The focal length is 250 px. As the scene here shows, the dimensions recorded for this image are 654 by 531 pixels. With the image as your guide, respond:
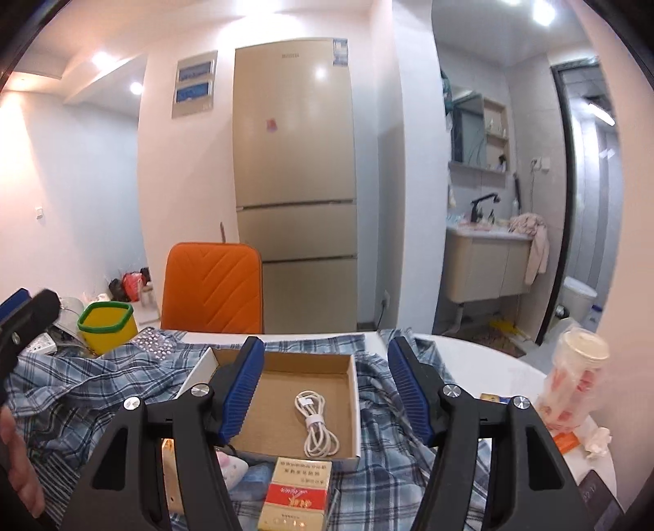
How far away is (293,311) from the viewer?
1.177 metres

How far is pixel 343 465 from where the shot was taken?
211 millimetres

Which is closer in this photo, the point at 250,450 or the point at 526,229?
the point at 250,450

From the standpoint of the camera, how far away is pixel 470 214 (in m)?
1.566

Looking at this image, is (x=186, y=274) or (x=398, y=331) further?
(x=186, y=274)

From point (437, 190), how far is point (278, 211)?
77.3cm

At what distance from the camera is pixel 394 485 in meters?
0.188

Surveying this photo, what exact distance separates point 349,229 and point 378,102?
0.944 metres

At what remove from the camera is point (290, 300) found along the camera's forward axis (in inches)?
45.62

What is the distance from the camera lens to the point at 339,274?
113.7 centimetres

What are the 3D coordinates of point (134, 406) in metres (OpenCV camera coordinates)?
(-0.065, 0.044, 0.057)

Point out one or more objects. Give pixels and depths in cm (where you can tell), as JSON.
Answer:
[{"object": "box", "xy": [286, 368], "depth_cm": 38.6}, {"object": "bagged cup", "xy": [572, 380]}]

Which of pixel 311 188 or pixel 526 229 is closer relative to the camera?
pixel 311 188

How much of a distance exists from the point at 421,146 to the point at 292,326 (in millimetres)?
1085

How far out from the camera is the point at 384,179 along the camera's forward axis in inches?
54.44

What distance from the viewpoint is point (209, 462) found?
0.152 ft

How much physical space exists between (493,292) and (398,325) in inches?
26.30

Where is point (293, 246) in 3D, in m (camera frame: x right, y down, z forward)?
(-0.142, -0.124, 1.076)
